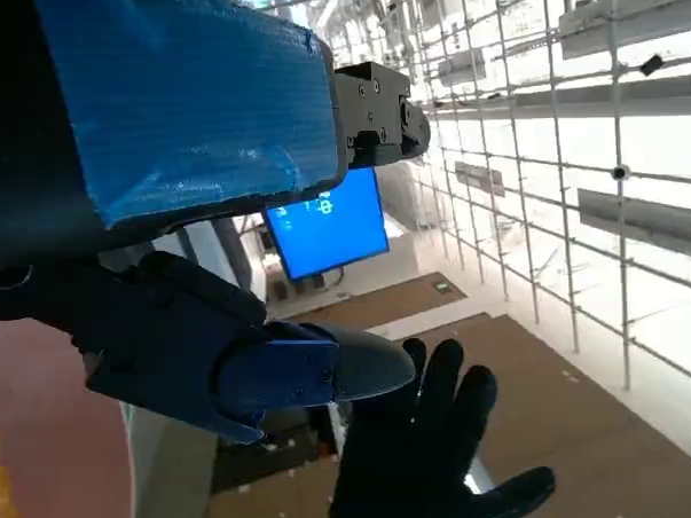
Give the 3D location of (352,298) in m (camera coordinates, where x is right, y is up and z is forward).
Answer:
(0.074, -0.425, 4.821)

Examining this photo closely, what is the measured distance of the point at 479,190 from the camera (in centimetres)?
446.7

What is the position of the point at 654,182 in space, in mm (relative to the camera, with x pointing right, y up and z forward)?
(1781, 439, 2564)

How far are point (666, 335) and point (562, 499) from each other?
1361 mm

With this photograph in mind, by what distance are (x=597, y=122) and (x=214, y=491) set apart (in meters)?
3.297

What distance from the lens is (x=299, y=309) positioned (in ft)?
15.699

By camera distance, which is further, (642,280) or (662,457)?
(642,280)

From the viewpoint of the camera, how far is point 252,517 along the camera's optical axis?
2405 mm

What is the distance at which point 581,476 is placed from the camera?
2231 millimetres

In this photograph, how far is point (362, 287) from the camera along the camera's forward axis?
4886 mm

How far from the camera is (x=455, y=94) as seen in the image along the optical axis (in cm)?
434.3

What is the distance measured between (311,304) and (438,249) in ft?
5.285

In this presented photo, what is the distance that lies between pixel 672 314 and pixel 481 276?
2.109 metres

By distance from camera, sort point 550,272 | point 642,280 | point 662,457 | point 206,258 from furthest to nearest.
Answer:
point 550,272
point 642,280
point 662,457
point 206,258

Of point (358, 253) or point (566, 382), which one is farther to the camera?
point (566, 382)

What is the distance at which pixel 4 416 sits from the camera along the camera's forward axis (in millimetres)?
265

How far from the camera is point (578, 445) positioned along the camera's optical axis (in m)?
2.402

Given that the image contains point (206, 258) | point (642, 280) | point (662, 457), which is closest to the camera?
point (206, 258)

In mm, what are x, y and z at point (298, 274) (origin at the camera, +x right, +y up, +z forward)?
(-150, -50, 1441)

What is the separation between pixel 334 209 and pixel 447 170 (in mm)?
3771

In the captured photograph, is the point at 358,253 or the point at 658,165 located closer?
the point at 358,253

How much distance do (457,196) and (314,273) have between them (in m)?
3.725

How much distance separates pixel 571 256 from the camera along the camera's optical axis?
340.5 cm
